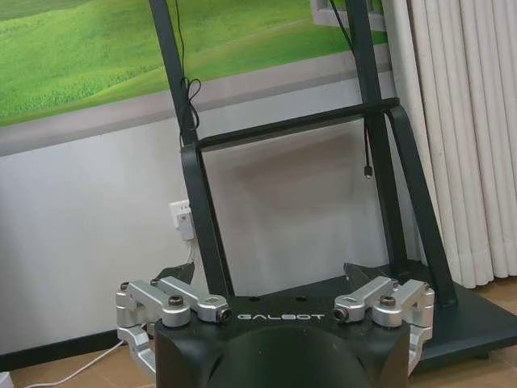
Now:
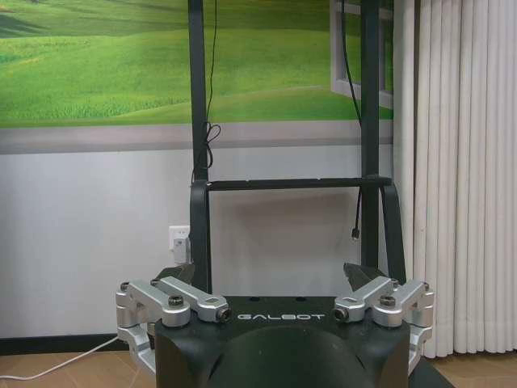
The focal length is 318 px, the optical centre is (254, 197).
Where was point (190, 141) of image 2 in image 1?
[172, 107]
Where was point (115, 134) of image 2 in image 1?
[92, 117]
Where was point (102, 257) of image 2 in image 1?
[107, 249]
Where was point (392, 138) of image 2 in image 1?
[390, 63]
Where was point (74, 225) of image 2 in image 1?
[71, 221]
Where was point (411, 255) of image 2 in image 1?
[432, 182]
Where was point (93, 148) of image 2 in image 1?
[72, 136]
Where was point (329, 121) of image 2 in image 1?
[318, 57]
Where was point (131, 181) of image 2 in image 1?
[120, 163]
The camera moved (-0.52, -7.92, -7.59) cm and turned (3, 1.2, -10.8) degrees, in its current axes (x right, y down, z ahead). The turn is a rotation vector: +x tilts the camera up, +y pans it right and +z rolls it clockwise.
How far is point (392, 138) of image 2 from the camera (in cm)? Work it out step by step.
In image 1: (390, 63)
Lens distortion: small
Without the rotation = (390, 63) rotated by (-3, -1.2, 10.8) degrees = (400, 109)
Parallax in y = 109 − 138 = -29 px
Pixels from centre = 109 − 197 = -88 px
Depth = (focal length × move down − pixels from centre × move ahead) ÷ parallax = (318 × (-7.92) − (-88) × (-7.59)) ÷ (-29) = (-2518.56 − 667.92) ÷ (-29) = -3186.48 ÷ (-29) = 109.9 cm
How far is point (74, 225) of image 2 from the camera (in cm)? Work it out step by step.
In image 1: (71, 221)
Lens distortion: small
Without the rotation = (71, 221) rotated by (-3, -1.2, 10.8) degrees = (59, 202)
Parallax in y = 202 − 225 = -23 px
Pixels from centre = 202 − 197 = 5 px
Depth = (focal length × move down − pixels from centre × move ahead) ÷ parallax = (318 × (-7.92) − 5 × (-7.59)) ÷ (-23) = (-2518.56 − (-37.95)) ÷ (-23) = -2480.61 ÷ (-23) = 107.9 cm
